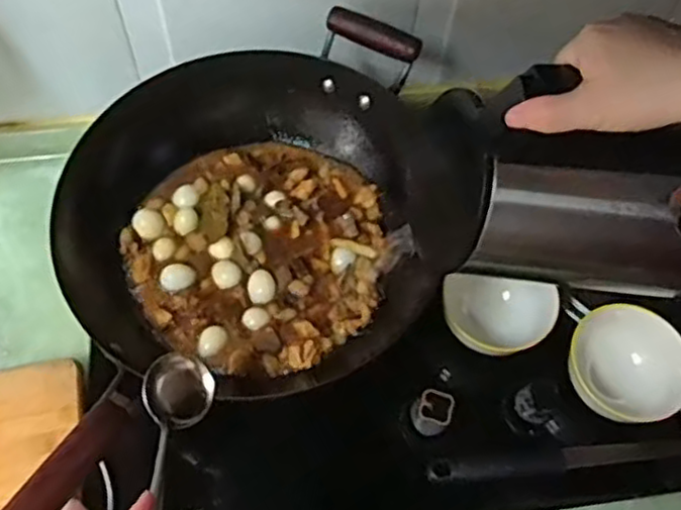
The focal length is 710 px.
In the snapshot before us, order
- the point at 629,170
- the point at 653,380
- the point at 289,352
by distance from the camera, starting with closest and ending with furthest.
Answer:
the point at 629,170 < the point at 289,352 < the point at 653,380

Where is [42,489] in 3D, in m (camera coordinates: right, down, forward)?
(-0.205, 0.161, 0.490)

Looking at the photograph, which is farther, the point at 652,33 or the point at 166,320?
the point at 166,320

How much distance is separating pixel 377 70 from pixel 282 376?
1.254 feet

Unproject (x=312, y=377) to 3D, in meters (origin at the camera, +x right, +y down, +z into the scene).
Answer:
(-0.024, 0.105, 0.612)

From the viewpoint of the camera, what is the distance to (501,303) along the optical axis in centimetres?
73.1

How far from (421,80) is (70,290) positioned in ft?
1.491

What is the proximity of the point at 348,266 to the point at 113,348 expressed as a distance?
0.224 meters

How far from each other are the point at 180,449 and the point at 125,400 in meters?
0.310

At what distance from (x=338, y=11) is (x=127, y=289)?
1.098 feet

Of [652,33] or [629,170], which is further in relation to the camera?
[629,170]

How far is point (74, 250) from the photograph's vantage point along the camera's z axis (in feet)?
1.903

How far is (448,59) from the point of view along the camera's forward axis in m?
0.781

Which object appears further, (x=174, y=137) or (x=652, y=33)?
(x=174, y=137)

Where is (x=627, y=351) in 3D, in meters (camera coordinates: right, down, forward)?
(0.284, 0.096, 0.701)

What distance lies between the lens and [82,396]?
27.01 inches

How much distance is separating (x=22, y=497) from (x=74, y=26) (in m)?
0.448

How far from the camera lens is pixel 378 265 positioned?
0.658 metres

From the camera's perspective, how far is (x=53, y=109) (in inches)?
30.86

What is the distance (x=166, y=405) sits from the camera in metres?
0.498

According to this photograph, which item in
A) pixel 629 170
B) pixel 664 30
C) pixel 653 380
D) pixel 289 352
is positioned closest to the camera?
pixel 664 30

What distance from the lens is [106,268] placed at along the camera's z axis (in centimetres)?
61.0

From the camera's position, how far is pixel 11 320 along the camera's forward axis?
733 mm
